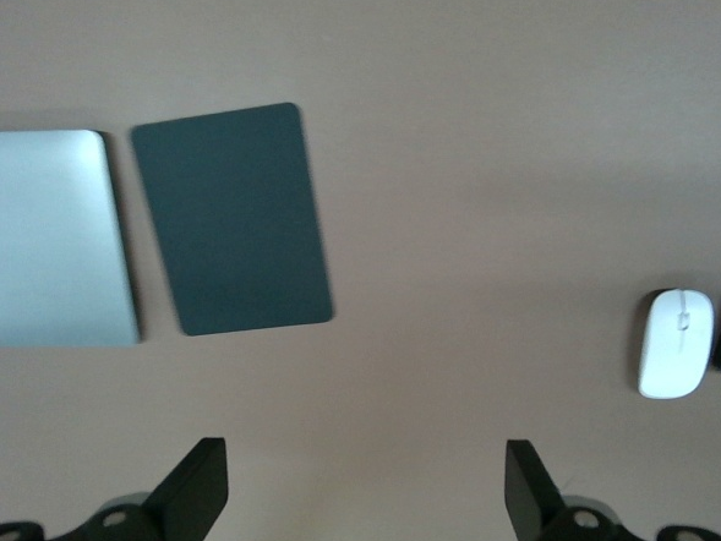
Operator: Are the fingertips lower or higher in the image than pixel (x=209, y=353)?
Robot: lower
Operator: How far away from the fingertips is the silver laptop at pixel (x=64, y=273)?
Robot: around 442mm
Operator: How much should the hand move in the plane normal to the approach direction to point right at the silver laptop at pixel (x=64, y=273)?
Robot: left 317mm, up 48mm
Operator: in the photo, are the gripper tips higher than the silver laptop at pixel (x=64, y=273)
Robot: no
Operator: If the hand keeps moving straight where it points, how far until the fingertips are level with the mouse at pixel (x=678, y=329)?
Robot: around 278mm
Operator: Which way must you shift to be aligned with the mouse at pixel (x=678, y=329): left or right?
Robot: right
